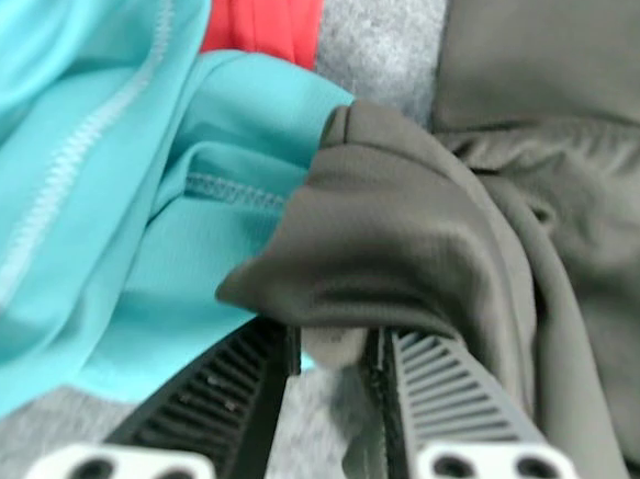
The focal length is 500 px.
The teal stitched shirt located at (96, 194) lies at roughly 0.101 meters from the camera.
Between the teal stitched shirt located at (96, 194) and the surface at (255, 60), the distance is 0.050 meters.
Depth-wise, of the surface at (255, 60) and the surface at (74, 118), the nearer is the surface at (74, 118).
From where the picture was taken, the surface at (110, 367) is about 0.115 meters away.
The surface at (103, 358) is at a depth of 0.115 meters.
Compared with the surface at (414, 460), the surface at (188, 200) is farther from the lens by 0.046 meters.
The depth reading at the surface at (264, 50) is 0.131 meters.
